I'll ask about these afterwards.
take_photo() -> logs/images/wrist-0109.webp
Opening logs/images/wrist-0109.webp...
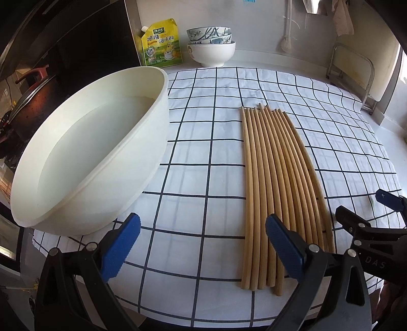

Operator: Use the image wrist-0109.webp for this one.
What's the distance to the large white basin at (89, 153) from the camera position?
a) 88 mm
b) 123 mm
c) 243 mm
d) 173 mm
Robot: d
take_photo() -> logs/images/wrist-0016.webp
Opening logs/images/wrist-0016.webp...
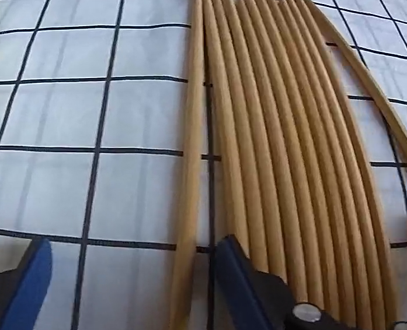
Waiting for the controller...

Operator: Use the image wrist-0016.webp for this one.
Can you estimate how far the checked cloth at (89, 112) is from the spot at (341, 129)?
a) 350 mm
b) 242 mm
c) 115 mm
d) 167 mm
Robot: c
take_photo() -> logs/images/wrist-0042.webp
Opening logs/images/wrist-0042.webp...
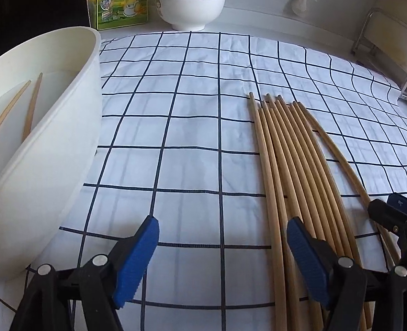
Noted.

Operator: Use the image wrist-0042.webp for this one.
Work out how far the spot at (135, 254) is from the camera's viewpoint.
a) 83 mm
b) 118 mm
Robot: a
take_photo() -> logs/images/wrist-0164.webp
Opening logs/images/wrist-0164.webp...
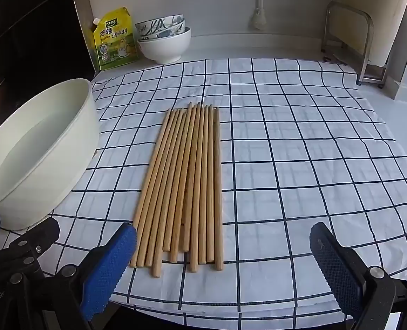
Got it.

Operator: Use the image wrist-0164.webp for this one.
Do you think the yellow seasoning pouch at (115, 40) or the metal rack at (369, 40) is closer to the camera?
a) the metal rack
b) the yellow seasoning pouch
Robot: a
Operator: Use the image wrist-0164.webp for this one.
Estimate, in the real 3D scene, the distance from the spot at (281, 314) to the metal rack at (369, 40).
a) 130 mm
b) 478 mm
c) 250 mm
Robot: b
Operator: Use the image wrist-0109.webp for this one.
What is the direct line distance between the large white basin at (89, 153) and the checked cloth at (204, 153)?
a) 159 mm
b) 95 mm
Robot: a
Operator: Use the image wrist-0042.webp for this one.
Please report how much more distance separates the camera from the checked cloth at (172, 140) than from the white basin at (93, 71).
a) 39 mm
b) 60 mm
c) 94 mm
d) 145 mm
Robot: b
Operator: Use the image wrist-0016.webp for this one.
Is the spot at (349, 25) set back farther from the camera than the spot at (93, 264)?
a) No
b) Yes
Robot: b
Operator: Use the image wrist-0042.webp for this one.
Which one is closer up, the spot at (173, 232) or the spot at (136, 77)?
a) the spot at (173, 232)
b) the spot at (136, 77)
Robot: a
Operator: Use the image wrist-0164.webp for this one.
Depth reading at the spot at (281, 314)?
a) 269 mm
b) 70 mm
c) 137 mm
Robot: c
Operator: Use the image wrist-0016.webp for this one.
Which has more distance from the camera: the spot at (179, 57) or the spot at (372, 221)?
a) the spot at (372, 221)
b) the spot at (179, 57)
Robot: b
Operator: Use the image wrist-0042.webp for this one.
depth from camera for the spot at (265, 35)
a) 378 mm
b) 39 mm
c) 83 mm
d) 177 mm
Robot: a
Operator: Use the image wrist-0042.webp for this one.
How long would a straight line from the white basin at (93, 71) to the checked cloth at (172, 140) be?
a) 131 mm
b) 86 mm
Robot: b
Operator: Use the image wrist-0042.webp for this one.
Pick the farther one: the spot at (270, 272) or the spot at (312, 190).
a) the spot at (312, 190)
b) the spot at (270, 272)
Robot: a
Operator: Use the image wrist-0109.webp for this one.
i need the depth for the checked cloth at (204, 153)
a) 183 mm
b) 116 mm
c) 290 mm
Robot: a
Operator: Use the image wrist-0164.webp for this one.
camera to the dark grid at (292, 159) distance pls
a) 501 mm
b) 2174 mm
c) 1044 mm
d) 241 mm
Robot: d
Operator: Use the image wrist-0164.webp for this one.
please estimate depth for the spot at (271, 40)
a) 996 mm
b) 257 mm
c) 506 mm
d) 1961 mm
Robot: c
